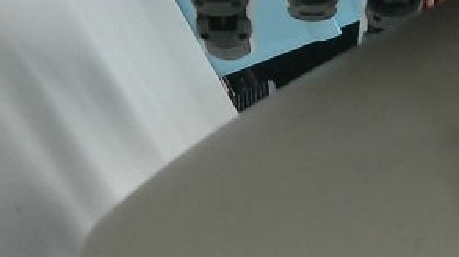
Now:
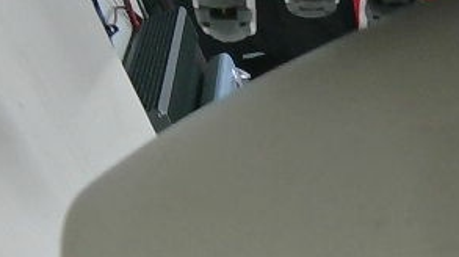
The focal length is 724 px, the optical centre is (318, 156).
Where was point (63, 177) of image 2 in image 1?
out of view
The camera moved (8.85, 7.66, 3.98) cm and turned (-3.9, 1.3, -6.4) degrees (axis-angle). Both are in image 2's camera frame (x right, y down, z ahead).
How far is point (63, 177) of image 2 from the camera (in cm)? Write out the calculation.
Same point in image 1: out of view, so can't triangulate
Estimated depth ~ 37.0 cm
